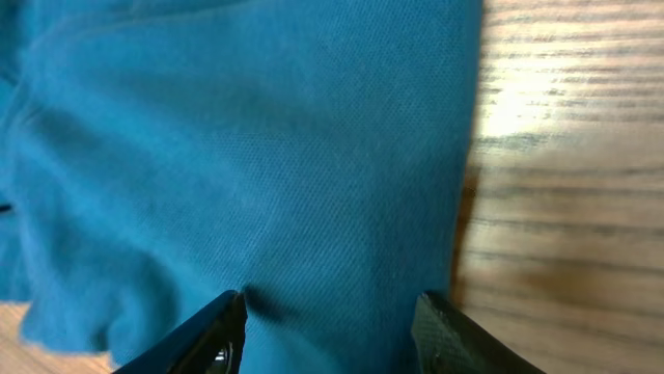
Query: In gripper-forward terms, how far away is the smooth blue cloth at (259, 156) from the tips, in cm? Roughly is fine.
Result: 4 centimeters
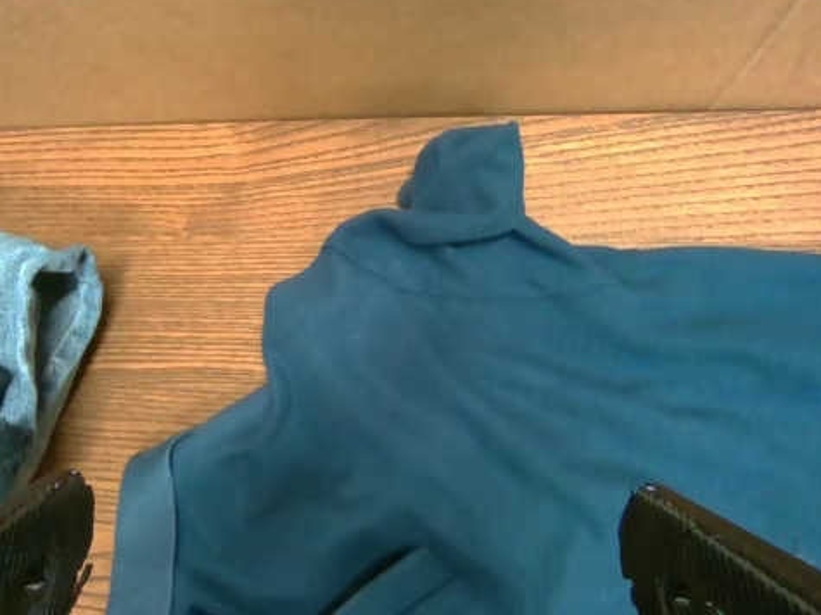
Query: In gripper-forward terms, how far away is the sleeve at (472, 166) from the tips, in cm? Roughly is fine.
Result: 24 centimeters
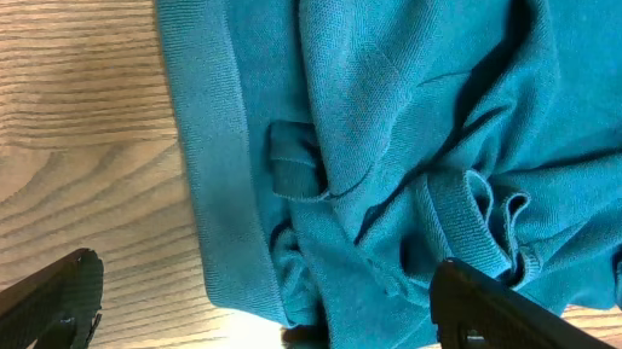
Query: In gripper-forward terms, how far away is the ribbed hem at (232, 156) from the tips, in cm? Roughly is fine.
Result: 11 centimeters
